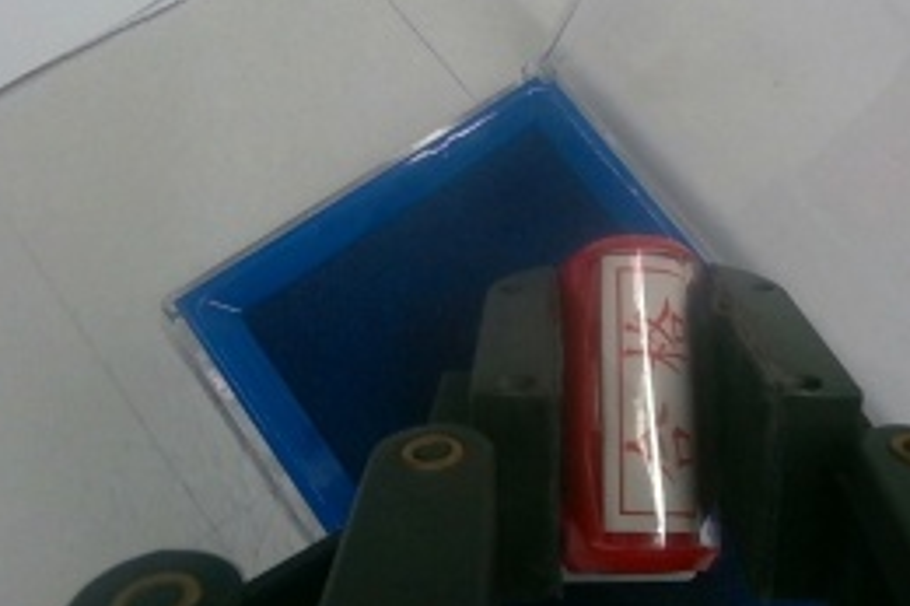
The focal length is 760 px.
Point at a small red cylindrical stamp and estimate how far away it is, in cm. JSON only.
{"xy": [631, 509], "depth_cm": 8.6}
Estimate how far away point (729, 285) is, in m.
0.10
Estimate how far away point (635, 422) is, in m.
0.09
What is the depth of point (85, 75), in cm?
16.1
